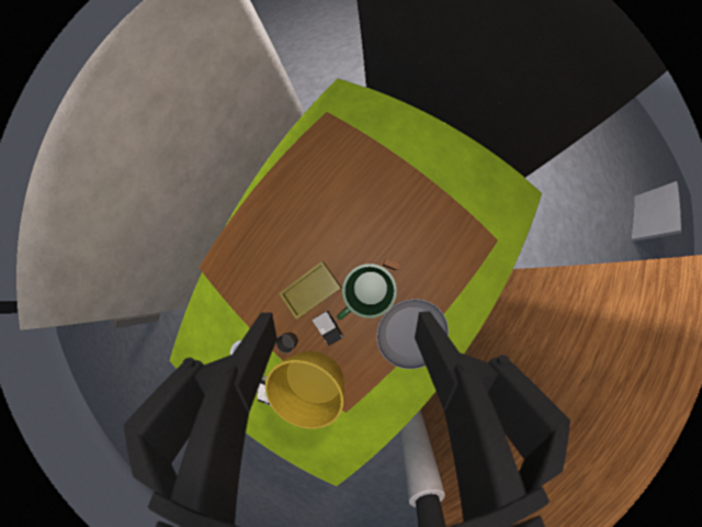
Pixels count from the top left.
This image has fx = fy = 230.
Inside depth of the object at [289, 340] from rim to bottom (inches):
0.9 inches
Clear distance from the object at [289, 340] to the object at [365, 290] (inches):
3.6 inches
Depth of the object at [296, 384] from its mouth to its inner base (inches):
2.7 inches
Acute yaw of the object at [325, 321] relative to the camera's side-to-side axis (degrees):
58°
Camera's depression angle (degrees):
83°
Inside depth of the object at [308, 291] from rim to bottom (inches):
0.4 inches
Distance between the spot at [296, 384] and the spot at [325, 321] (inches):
5.8 inches
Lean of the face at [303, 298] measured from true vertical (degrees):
90°
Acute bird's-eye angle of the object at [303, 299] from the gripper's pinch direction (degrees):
35°
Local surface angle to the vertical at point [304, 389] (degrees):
90°
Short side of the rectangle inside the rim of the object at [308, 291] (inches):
1.8 inches
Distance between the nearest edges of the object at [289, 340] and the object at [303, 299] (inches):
1.2 inches
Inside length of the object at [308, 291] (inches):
3.4 inches
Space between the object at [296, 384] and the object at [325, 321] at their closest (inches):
0.8 inches
